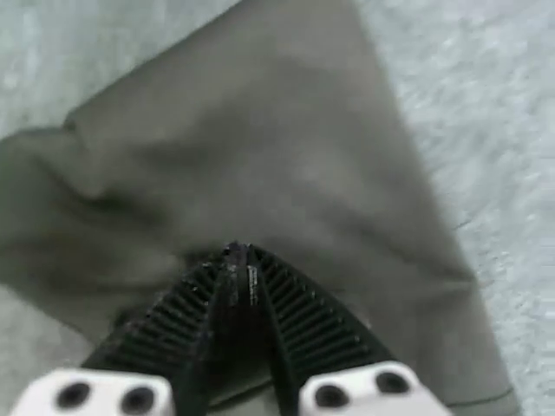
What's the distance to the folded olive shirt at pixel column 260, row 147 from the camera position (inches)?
Roughly 5.5 inches.
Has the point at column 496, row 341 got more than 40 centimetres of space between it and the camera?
no
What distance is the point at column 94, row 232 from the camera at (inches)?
Somewhere near 5.7 inches.
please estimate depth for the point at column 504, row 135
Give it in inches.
Estimated at 6.0 inches.
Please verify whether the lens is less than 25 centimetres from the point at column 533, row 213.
yes
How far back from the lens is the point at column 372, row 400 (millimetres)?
Depth: 72 millimetres.
